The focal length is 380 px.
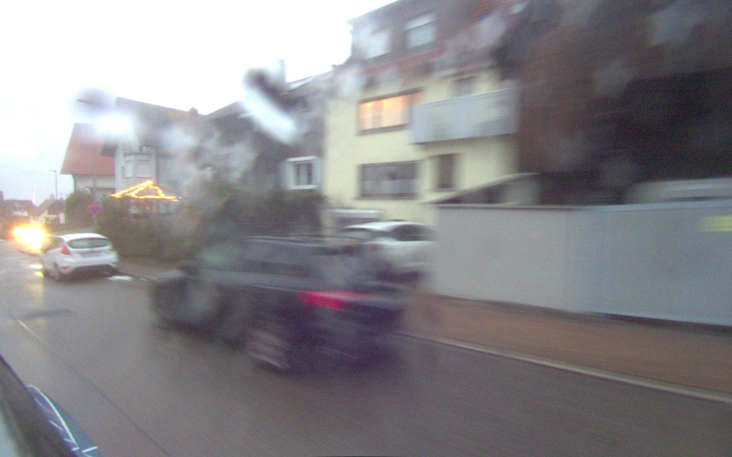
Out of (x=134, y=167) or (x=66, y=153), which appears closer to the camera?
(x=134, y=167)

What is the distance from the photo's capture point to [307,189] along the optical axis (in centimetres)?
1752

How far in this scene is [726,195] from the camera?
17.2 feet

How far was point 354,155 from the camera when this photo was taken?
15510 millimetres

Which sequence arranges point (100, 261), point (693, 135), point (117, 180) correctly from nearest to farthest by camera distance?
1. point (693, 135)
2. point (100, 261)
3. point (117, 180)

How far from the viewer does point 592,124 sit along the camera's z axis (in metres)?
5.99

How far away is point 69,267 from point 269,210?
6404 millimetres

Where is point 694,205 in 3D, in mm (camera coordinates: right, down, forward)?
(4440, -286, 5059)

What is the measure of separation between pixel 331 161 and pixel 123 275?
8787 millimetres

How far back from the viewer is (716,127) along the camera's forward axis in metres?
8.78

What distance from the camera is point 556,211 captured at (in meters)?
6.17

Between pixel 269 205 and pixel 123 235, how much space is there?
8509 millimetres

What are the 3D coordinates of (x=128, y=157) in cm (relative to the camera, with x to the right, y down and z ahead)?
(-1989, -581, 3260)

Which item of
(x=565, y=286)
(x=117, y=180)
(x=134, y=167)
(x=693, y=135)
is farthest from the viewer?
(x=117, y=180)

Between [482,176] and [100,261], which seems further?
[100,261]

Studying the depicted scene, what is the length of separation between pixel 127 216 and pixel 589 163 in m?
19.9

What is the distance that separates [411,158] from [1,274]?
17.4 m

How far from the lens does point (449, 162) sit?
449 inches

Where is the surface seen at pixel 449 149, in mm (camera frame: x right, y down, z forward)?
(2688, -2259, 11431)

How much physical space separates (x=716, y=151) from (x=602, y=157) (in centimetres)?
539

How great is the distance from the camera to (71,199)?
118 feet

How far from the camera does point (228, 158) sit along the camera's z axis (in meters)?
18.2

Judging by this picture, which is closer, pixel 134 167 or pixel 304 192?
pixel 304 192
